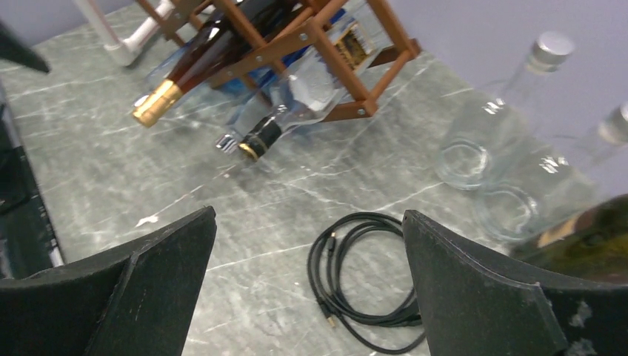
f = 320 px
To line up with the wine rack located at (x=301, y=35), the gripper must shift left.
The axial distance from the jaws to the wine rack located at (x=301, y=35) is 24 cm.
